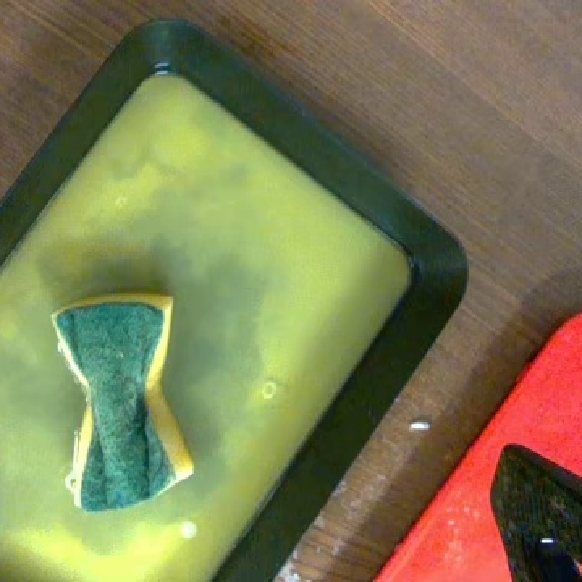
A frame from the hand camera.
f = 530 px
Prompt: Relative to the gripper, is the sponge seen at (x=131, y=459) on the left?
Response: yes

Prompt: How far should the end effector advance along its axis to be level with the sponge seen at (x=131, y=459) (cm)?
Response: About 10.4 centimeters along the axis.

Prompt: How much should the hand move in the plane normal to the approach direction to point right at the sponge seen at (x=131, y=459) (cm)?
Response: The gripper should go 4.7 centimeters to the left and 9.6 centimeters down.

